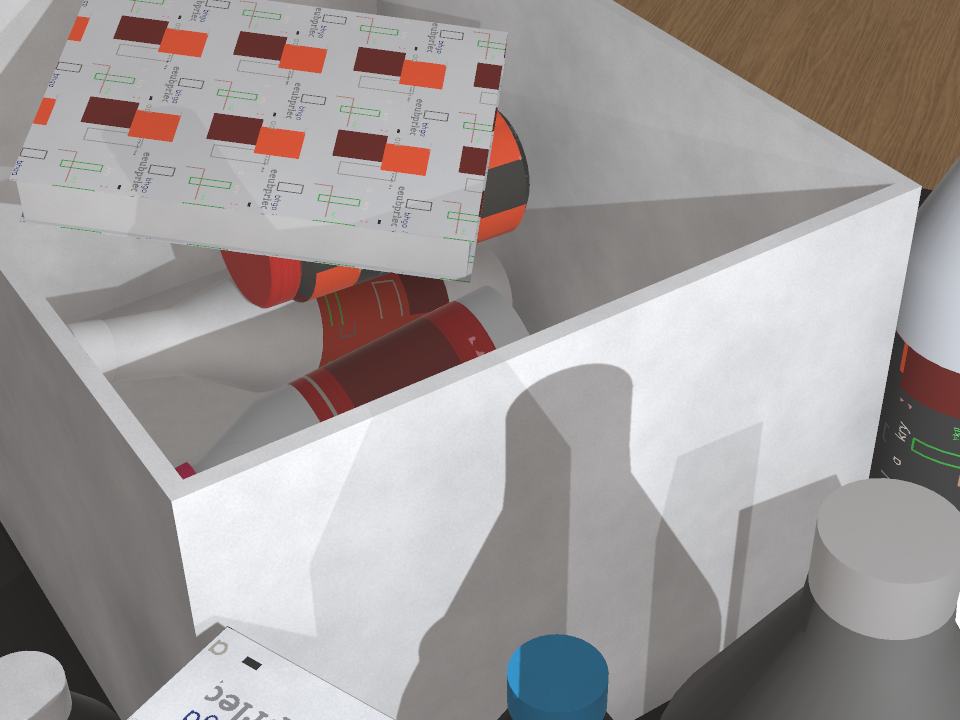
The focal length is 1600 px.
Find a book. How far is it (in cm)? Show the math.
Location: (269, 132)
Edge pixels: (43, 97), (489, 157)
Size in pixels = √((489 - 43)² + (157 - 97)²) = 450 px
Actual size ≈ 19.4 cm
Distance from the camera = focal length × actual size / size in pixels = 1600 × 19.4 / 450 = 69.0 cm
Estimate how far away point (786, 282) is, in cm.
57.3
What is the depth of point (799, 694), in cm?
33.1
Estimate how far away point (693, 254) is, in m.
0.718
